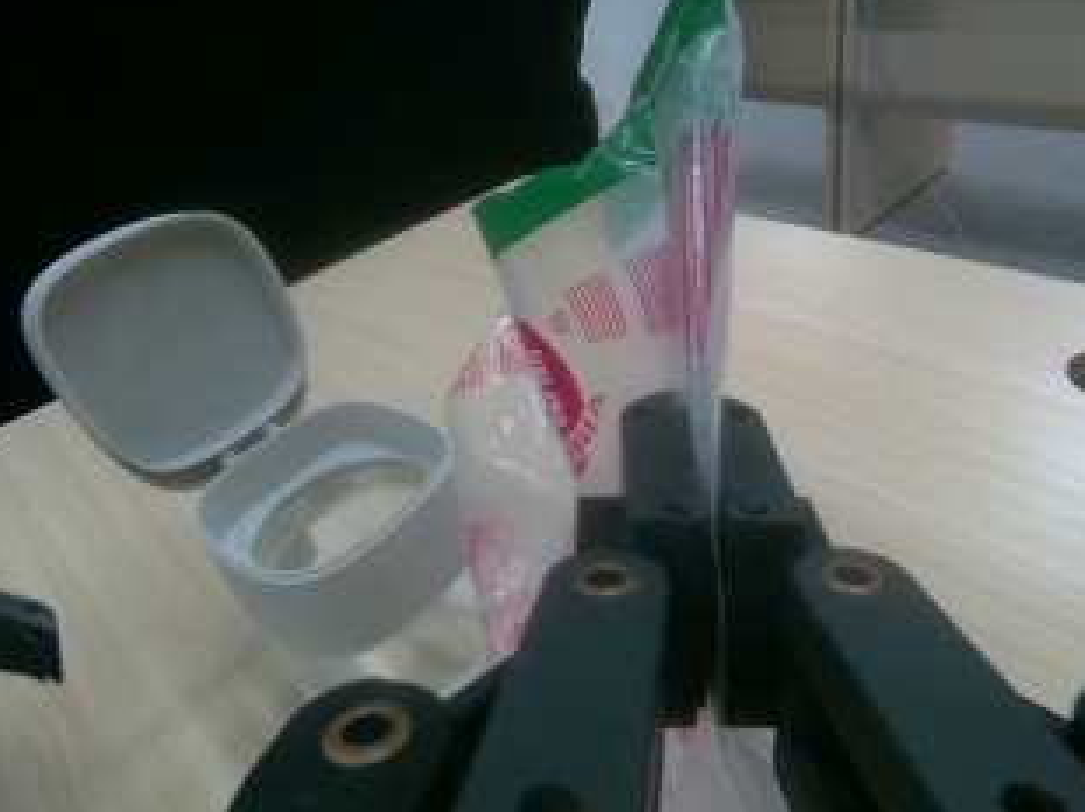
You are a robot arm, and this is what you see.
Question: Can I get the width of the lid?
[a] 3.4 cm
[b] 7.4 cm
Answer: [b] 7.4 cm

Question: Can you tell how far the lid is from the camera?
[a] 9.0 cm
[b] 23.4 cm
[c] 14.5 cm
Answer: [b] 23.4 cm

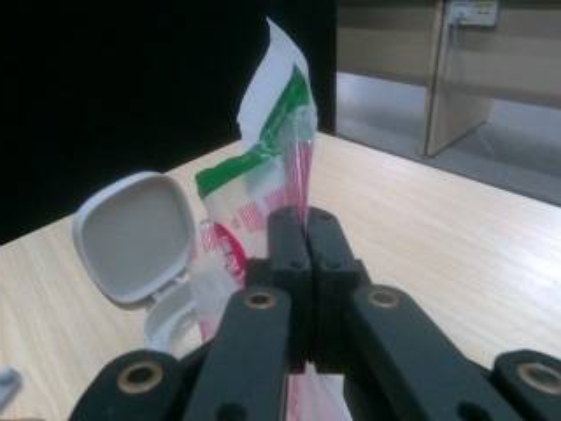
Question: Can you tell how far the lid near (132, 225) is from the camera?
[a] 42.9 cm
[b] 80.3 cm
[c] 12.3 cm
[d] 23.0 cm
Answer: [d] 23.0 cm

